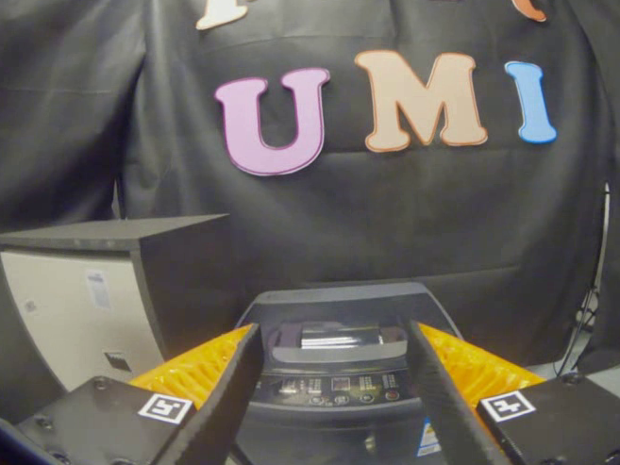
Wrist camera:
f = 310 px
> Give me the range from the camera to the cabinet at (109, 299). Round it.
0.32 metres
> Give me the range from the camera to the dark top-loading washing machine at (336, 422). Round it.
0.33 metres
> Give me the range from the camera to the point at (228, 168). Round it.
0.77 metres
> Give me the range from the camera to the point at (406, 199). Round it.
0.73 metres
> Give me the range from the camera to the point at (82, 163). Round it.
0.66 metres
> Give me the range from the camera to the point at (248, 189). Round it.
0.78 metres
